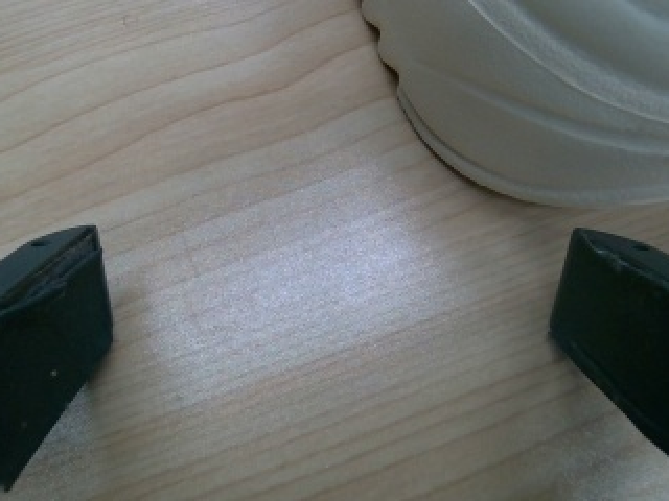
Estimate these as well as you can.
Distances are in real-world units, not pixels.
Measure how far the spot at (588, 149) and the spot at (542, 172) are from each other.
1.2 centimetres

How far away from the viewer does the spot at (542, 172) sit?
10.0 centimetres

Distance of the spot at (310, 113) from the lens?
12.1 centimetres

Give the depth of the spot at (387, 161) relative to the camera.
11.8 centimetres

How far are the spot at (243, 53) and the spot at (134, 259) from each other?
6.6 centimetres

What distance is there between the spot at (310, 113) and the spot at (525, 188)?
5.7 centimetres

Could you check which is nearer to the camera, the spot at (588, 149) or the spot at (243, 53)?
The spot at (588, 149)

